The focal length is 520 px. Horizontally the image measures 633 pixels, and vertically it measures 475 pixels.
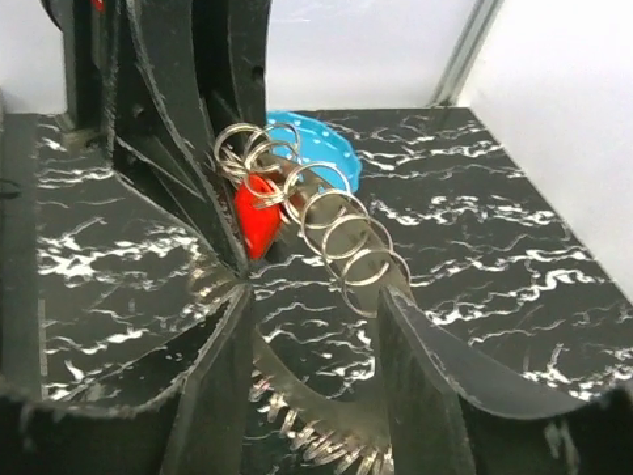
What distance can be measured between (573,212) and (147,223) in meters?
0.599

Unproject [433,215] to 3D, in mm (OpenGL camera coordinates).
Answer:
(161, 31, -707)

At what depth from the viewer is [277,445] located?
17.86 inches

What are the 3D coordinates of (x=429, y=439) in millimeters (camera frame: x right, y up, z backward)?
(21, -38, -96)

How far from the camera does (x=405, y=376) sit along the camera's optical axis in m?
0.116

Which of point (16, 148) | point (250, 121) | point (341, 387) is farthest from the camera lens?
point (16, 148)

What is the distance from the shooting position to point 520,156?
835mm

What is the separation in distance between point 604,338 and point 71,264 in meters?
0.623

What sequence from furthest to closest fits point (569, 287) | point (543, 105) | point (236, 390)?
1. point (543, 105)
2. point (569, 287)
3. point (236, 390)

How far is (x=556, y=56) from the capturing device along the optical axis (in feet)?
2.430

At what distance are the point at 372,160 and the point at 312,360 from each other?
0.349 m

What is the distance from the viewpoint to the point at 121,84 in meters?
0.191

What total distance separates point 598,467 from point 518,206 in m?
0.776

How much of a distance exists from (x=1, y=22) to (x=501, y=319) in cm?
70.5

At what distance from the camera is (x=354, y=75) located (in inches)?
33.76

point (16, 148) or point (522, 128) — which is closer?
point (16, 148)

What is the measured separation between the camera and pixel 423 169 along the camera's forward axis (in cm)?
77.2

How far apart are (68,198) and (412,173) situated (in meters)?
0.461

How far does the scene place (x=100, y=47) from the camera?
187mm

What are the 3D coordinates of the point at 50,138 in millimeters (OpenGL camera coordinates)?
(-333, 125, -640)

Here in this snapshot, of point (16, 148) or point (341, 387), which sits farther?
point (16, 148)

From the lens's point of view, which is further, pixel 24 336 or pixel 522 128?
pixel 522 128

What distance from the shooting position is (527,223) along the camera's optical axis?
74.4 cm
